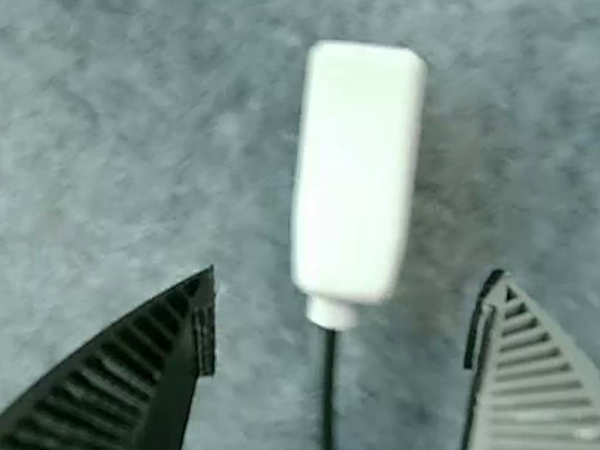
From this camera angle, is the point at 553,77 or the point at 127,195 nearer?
the point at 553,77

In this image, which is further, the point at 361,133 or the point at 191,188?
the point at 191,188

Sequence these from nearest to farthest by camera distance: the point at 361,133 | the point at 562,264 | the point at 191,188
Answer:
1. the point at 361,133
2. the point at 562,264
3. the point at 191,188

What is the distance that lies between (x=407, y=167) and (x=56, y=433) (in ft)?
0.236

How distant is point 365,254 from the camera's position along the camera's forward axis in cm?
12.3

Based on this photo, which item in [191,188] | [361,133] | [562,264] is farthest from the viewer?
[191,188]

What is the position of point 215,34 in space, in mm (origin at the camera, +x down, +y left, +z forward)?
(-47, 21, 161)

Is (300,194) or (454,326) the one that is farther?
(454,326)

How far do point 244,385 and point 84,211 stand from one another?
0.206 feet

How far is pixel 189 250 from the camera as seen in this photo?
16.8 centimetres

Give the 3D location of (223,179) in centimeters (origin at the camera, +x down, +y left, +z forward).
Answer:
(-1.1, 1.9, 16.4)

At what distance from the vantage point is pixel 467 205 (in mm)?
147

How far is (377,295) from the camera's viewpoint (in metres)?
0.124

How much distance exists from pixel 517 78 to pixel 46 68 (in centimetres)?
12.0

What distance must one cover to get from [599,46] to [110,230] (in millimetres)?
122

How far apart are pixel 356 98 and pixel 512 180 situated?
0.143 ft

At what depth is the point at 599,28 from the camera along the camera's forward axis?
137 mm

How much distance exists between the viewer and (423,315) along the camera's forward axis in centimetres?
15.2

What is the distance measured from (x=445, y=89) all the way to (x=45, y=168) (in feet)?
0.354

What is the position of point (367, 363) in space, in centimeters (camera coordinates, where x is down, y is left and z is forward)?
(3.2, -1.5, 15.7)

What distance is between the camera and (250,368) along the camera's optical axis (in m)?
0.166

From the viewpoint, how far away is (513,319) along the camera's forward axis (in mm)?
114

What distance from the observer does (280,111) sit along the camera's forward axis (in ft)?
0.519
